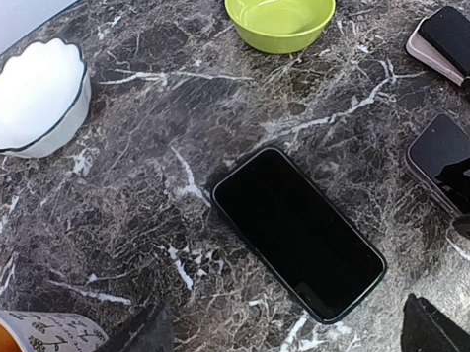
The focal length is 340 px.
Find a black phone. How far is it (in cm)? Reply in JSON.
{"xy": [298, 234], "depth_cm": 26.6}
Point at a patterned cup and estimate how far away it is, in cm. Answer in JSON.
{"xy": [22, 347], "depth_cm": 11.9}
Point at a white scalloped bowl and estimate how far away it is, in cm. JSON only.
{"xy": [33, 97], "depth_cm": 31.1}
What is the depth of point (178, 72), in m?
0.341
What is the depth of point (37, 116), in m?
0.303
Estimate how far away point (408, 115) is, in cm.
33.0
